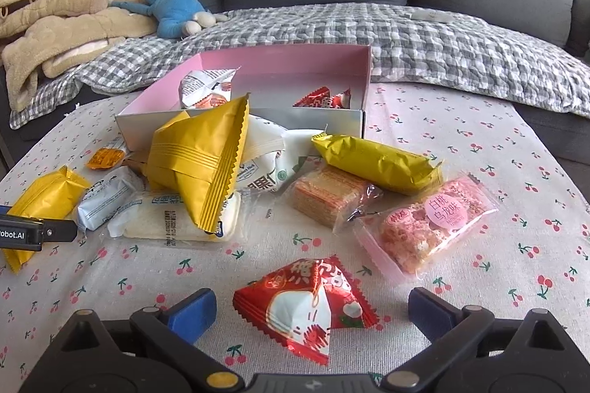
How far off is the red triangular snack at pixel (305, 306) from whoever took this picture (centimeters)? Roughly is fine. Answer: Around 12 cm.
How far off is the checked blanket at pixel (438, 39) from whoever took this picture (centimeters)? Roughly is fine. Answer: Around 36 cm.
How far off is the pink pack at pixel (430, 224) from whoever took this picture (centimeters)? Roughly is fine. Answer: Around 16 cm.
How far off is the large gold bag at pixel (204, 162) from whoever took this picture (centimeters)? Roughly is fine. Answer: Around 15 cm.
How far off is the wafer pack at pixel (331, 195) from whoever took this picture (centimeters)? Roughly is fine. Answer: Around 19 cm.
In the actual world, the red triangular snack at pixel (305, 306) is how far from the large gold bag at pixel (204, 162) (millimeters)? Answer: Estimated: 91 mm.
